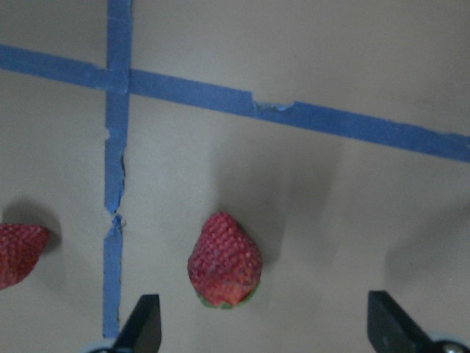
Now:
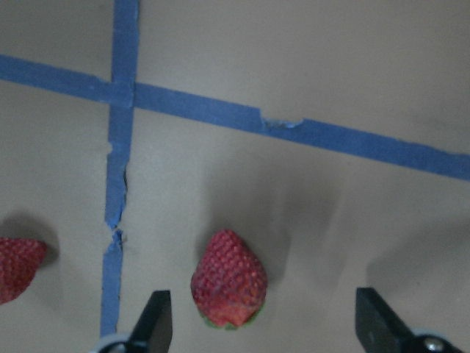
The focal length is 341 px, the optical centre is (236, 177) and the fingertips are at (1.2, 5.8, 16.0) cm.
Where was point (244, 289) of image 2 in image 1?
[239, 269]
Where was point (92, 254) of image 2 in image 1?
[93, 239]
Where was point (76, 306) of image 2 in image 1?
[79, 290]
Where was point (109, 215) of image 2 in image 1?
[109, 200]
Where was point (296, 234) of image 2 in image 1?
[290, 216]
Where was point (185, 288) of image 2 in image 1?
[183, 270]
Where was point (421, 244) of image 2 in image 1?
[415, 225]
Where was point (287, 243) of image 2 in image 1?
[282, 224]
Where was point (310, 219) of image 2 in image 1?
[303, 201]
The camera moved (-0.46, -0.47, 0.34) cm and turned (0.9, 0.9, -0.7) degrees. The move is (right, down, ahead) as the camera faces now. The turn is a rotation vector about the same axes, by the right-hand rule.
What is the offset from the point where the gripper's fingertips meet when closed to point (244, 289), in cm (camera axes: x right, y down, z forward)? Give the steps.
In image 1: (239, 269)
Lens distortion: small
Without the rotation = (239, 269) rotated by (-0.9, -0.9, 0.7) degrees = (232, 275)
Disparity in y = 275 - 289 = -14 px
Pixels from centre = 275 - 177 = 98 px
Depth = (focal length * move down - pixels from centre * move ahead) / disparity = (341 * (-0.47) - 98 * 0.34) / (-14) = (-160.27 - 33.32) / (-14) = -193.59 / (-14) = 13.8 cm
Right of the camera = (x - centre x) * depth / focal length = (244 - 236) * 13.8 / 341 = 0.3 cm
Down from the camera = (y - centre y) * depth / focal length = (289 - 177) * 13.8 / 341 = 4.5 cm
Offset = (right, down, depth) - fingertips = (0.3, 4.5, 13.8) - (1.2, 5.8, 16.0) = (-0.9, -1.3, -2.2) cm
Would the fingertips close on that exact spot? maybe
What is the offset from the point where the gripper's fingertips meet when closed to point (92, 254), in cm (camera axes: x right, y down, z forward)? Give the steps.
In image 1: (93, 239)
Lens distortion: small
Without the rotation = (93, 239) rotated by (-0.9, -0.9, 0.7) degrees = (85, 243)
Disparity in y = 243 - 254 = -11 px
Pixels from centre = 243 - 177 = 66 px
Depth = (focal length * move down - pixels from centre * move ahead) / disparity = (341 * (-0.47) - 66 * 0.34) / (-11) = (-160.27 - 22.44) / (-11) = -182.71 / (-11) = 16.6 cm
Right of the camera = (x - centre x) * depth / focal length = (92 - 236) * 16.6 / 341 = -7.0 cm
Down from the camera = (y - centre y) * depth / focal length = (254 - 177) * 16.6 / 341 = 3.7 cm
Offset = (right, down, depth) - fingertips = (-7.0, 3.7, 16.6) - (1.2, 5.8, 16.0) = (-8.2, -2.1, 0.6) cm
Would the fingertips close on that exact spot? no
